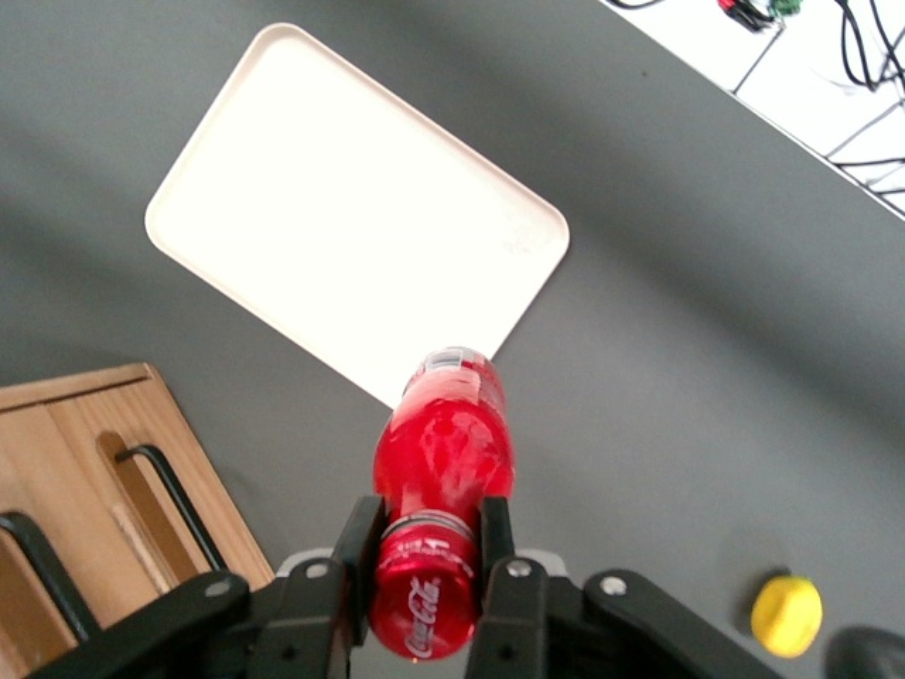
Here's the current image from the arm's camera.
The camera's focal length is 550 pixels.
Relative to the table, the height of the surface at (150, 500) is 122mm.
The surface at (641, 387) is 0mm above the table.
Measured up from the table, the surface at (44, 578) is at 258mm.
